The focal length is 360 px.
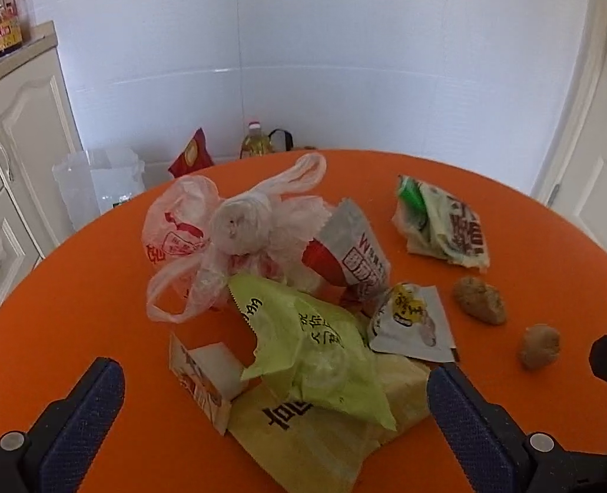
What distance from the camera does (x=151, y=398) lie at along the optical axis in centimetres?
25.2

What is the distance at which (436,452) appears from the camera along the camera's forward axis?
24.2 cm

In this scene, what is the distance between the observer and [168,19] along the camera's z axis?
32.12 inches

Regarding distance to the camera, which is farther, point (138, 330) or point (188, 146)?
point (188, 146)

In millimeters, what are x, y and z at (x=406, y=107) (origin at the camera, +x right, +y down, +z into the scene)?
(345, -450, 1097)

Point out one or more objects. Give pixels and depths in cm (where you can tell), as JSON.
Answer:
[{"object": "orange table", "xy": [50, 366], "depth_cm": 25.3}, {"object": "green wrapper", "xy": [315, 348]}]

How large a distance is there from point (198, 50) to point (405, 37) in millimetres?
611

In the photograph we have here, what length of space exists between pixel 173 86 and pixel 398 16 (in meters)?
0.70

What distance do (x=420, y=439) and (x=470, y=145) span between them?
1222 mm

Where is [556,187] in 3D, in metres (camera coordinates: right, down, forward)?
(1.044, -0.231, 1.213)

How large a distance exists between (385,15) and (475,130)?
0.54 meters

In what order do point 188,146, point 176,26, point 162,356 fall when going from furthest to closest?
point 188,146, point 176,26, point 162,356

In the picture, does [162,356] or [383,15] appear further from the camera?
[383,15]

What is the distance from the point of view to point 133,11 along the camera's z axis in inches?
30.59

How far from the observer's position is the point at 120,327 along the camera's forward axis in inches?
11.36

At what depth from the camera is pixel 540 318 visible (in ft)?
1.10

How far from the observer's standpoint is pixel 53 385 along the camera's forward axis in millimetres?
243

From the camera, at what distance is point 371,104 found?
1.08m
